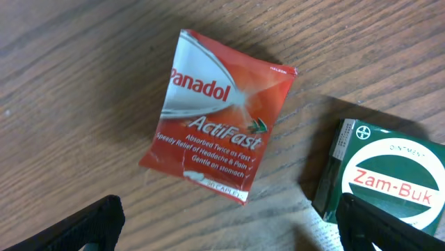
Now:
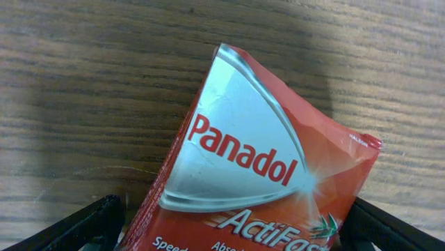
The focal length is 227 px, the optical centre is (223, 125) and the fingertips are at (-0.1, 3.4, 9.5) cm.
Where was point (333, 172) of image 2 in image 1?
[256, 91]
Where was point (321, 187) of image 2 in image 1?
[249, 101]
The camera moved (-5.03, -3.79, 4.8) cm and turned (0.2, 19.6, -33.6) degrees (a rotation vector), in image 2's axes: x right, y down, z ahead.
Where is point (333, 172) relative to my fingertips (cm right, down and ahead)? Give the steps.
Match in image 1: (256, 91)
Lens distortion: small
Corrected for the turn = (256, 91) rotated by (-0.2, -19.6, 33.6) degrees = (195, 94)
Disparity in x = 195 - 333 = -138 px
Pixels from centre = 195 - 223 = -28 px
Depth = (focal length * move right - pixels from centre * move ahead) / disparity = (227 * (-5.03) - (-28) * 4.8) / (-138) = (-1141.81 - (-134.4)) / (-138) = -1007.41 / (-138) = 7.3 cm
Right of the camera = (x - centre x) * depth / focal length = (333 - 223) * 7.3 / 227 = 3.5 cm
Down from the camera = (y - centre y) * depth / focal length = (172 - 125) * 7.3 / 227 = 1.5 cm
Offset = (right, down, depth) - fingertips = (3.5, 1.5, 7.3) - (-0.1, 3.4, 9.5) = (3.6, -1.9, -2.2) cm
Between the fingers? no
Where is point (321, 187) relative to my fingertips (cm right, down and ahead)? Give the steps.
Match in image 1: (249, 101)
Lens distortion: small
Corrected for the turn = (249, 101) rotated by (-0.2, -19.6, 33.6) degrees = (184, 98)
Disparity in x = 184 - 321 = -137 px
Pixels from centre = 184 - 223 = -39 px
Depth = (focal length * move right - pixels from centre * move ahead) / disparity = (227 * (-5.03) - (-39) * 4.8) / (-137) = (-1141.81 - (-187.2)) / (-137) = -954.61 / (-137) = 7.0 cm
Right of the camera = (x - centre x) * depth / focal length = (321 - 223) * 7.0 / 227 = 3.0 cm
Down from the camera = (y - centre y) * depth / focal length = (187 - 125) * 7.0 / 227 = 1.9 cm
Offset = (right, down, depth) - fingertips = (3.0, 1.9, 7.0) - (-0.1, 3.4, 9.5) = (3.1, -1.5, -2.5) cm
Between the fingers? no
